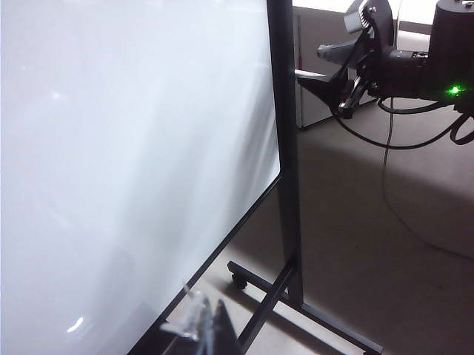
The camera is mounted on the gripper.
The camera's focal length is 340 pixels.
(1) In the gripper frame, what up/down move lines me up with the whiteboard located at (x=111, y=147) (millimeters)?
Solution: 43 mm down.
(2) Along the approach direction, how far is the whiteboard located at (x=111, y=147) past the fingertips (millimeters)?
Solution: 211 mm.
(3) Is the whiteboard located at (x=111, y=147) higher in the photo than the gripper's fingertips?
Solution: Yes.
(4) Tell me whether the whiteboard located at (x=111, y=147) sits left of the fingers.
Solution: Yes.
